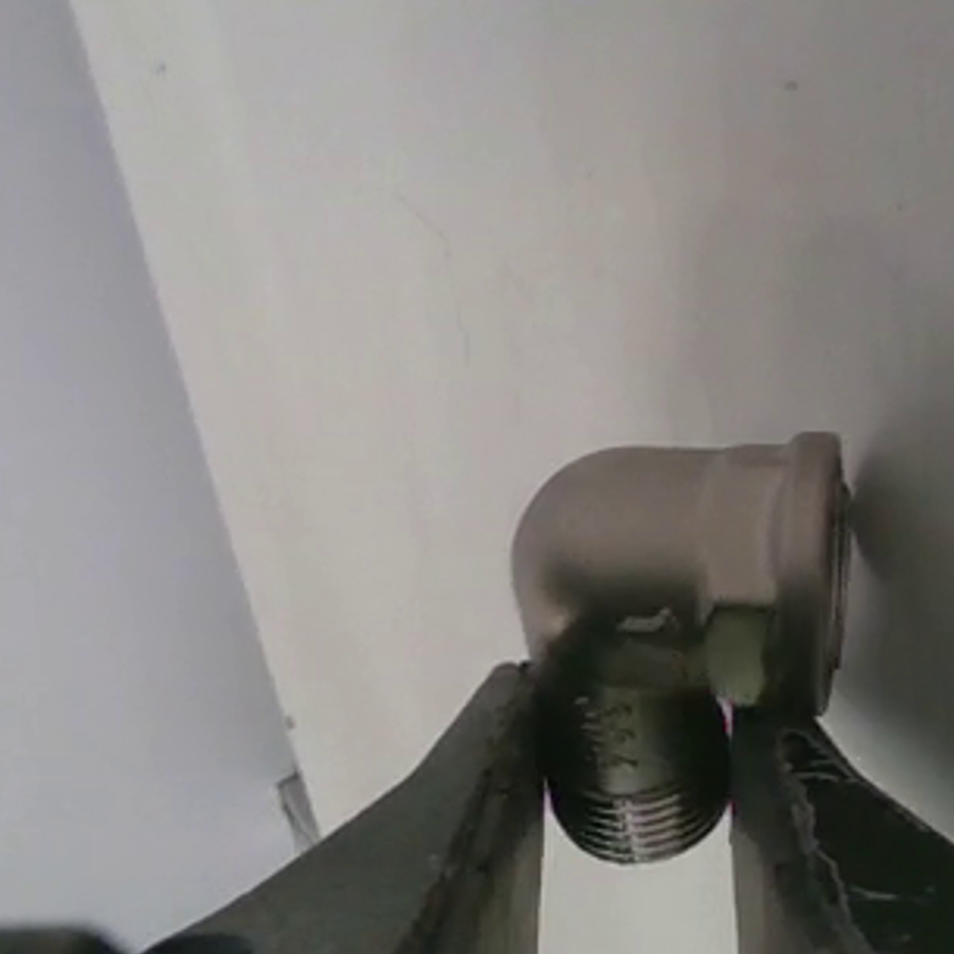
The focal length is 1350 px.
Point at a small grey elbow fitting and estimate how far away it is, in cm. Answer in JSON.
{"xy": [680, 548], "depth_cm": 12.7}
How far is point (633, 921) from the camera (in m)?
0.24
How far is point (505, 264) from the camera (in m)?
0.19
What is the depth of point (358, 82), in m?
0.22
